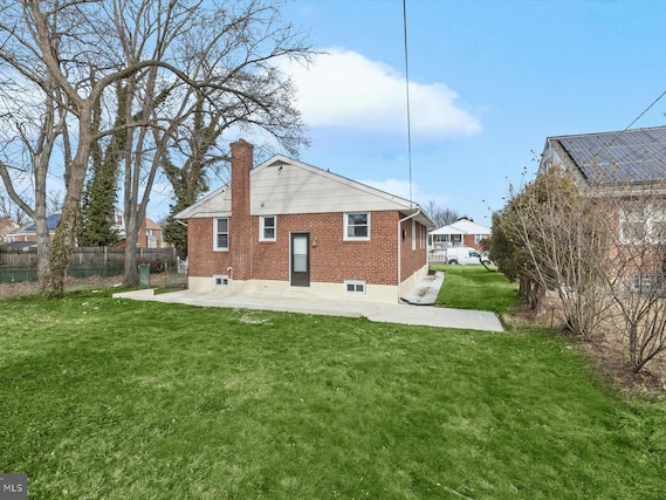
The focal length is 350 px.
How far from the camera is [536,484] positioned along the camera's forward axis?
301cm

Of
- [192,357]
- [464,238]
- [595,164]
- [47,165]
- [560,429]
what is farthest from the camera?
[464,238]

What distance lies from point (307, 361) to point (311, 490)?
2.83 metres

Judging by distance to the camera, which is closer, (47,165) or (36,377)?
(36,377)

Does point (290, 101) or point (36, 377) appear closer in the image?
point (36, 377)

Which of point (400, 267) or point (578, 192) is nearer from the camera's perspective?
point (578, 192)

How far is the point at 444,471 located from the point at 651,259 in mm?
4515

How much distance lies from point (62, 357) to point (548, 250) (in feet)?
30.5

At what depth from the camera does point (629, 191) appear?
5.96 meters

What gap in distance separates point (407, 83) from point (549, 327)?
796cm

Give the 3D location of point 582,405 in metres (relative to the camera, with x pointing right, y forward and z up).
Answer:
(3.02, 4.40, -1.89)

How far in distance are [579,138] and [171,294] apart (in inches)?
745

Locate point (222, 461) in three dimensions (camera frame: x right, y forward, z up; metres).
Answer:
(-0.98, 3.11, -1.89)

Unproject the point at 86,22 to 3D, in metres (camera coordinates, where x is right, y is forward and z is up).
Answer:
(-8.50, 11.85, 7.81)

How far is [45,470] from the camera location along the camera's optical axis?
2.90 m

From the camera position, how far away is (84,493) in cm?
269

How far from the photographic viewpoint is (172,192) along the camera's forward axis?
700 inches

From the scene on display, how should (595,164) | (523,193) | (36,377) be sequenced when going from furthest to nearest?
(523,193) → (595,164) → (36,377)

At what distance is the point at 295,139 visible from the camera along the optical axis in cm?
1328

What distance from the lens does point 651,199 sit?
17.8 ft

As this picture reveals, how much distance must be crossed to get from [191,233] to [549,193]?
40.6 ft

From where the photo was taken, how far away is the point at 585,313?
703cm

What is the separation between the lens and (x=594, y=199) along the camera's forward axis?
6577mm
